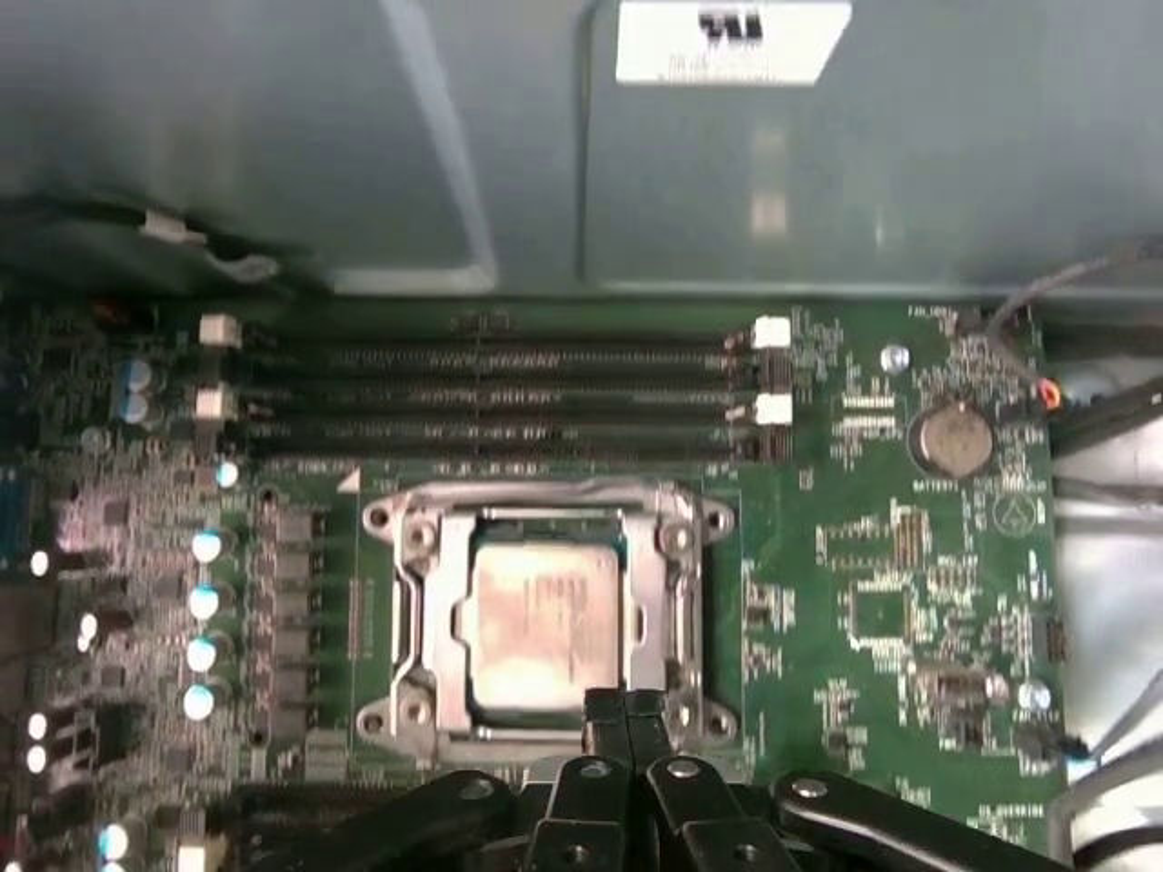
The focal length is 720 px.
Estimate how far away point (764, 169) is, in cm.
13.6
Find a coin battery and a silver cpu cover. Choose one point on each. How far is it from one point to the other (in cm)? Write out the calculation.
Coin battery: at (949, 438), depth ~ 19.8 cm
Silver cpu cover: at (422, 627), depth ~ 19.4 cm
Gap across the image ~ 15.3 cm
Depth gap = 19.8 - 19.4 = 0.4 cm
Distance = sqrt(gap across the image**2 + depth gap**2) = sqrt(15.3**2 + 0.4**2) = 15.3 cm
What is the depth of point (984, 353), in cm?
20.7
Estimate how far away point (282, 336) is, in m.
0.205
